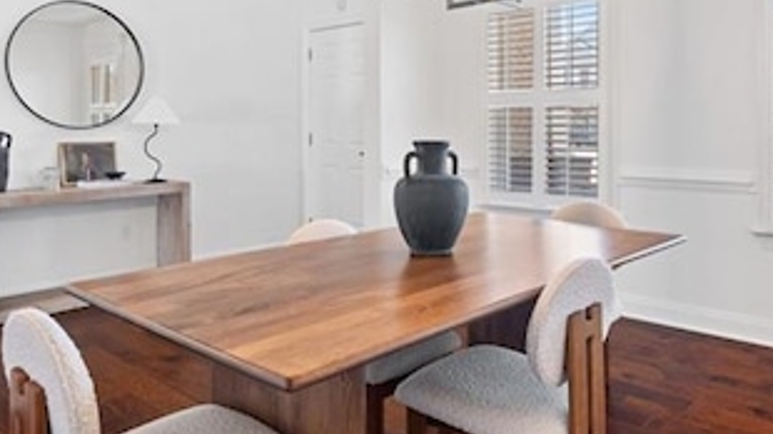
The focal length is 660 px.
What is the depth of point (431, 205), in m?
2.244
